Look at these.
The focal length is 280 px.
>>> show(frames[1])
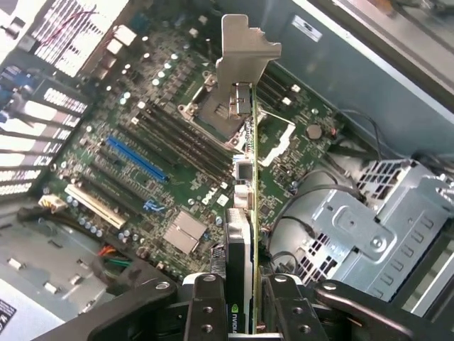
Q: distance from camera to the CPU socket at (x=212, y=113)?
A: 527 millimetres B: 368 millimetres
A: B: 368 millimetres
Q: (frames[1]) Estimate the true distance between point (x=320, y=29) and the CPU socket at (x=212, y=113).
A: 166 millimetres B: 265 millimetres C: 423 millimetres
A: A: 166 millimetres
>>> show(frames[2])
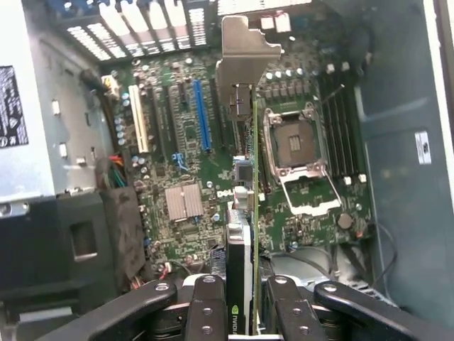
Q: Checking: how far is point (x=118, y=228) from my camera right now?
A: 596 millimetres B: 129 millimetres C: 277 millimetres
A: C: 277 millimetres
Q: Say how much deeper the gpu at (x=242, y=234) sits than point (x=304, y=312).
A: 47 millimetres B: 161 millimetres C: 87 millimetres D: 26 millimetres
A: A: 47 millimetres
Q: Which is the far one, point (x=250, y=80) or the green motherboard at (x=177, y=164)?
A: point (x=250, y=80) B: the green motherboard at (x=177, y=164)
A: B: the green motherboard at (x=177, y=164)
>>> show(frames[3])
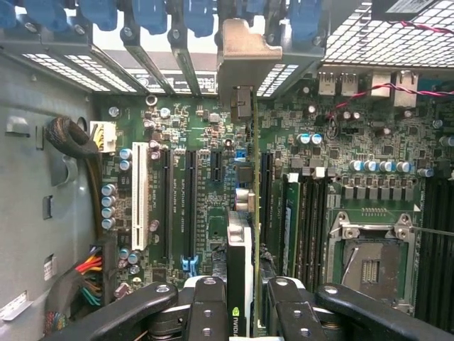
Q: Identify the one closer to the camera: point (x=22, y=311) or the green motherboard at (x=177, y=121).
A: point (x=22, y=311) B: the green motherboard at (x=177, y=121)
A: A: point (x=22, y=311)
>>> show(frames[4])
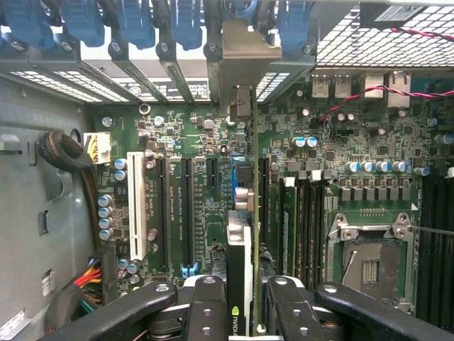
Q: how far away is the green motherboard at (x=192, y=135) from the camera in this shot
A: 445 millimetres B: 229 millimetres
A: B: 229 millimetres
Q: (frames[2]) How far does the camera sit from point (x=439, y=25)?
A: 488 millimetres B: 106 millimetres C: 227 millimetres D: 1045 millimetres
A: C: 227 millimetres
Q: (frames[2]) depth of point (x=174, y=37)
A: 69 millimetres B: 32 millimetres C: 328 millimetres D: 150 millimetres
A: C: 328 millimetres
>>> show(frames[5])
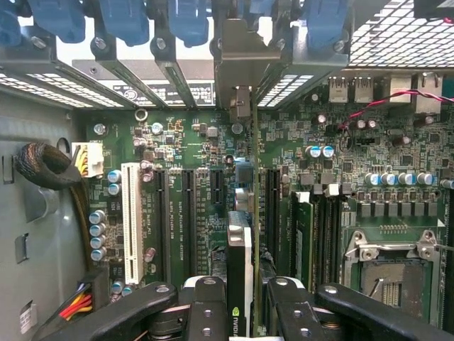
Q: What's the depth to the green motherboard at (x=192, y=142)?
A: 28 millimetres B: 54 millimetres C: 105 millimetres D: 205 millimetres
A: D: 205 millimetres
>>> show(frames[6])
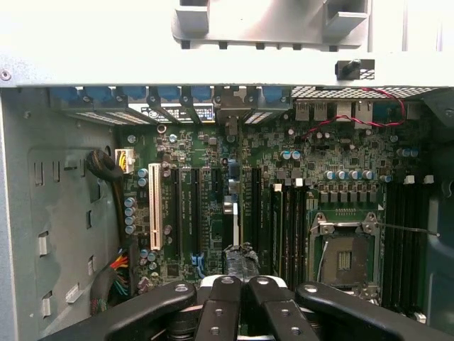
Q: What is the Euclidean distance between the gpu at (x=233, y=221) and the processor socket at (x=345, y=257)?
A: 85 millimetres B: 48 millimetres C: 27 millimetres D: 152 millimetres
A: D: 152 millimetres
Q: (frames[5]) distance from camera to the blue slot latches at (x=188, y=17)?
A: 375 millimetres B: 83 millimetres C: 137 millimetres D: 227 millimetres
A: B: 83 millimetres
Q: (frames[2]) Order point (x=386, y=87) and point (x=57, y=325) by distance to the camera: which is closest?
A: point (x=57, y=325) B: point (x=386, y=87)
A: A: point (x=57, y=325)
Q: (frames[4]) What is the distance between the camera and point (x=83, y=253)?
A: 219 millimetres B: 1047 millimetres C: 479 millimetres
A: A: 219 millimetres
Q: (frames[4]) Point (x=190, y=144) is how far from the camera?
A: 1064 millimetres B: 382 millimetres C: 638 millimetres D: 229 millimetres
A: D: 229 millimetres
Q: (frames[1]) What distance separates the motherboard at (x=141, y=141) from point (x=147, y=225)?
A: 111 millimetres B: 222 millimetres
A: A: 111 millimetres
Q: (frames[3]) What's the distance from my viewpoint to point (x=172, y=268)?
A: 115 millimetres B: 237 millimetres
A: B: 237 millimetres
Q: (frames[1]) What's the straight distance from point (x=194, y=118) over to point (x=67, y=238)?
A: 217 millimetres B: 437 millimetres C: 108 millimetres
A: A: 217 millimetres
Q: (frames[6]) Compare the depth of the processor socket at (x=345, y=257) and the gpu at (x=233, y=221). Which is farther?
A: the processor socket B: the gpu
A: A: the processor socket
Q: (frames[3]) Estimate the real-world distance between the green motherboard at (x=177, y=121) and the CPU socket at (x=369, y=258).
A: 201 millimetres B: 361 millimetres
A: A: 201 millimetres
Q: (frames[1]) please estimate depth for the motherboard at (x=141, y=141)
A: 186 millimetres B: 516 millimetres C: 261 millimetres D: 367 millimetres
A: D: 367 millimetres
